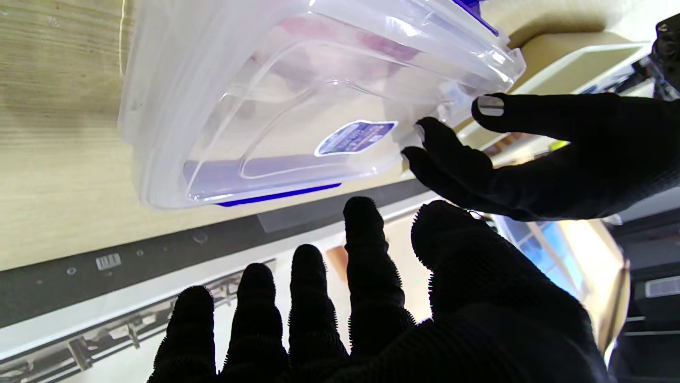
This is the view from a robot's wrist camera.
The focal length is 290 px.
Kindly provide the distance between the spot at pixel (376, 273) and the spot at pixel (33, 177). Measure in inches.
9.5

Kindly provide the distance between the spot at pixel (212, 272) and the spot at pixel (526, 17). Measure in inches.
19.5

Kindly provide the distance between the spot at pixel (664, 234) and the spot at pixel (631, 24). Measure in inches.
145.6

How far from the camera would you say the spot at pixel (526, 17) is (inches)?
10.1

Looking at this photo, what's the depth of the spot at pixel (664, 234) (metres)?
2.709

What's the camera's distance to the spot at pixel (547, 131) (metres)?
0.164

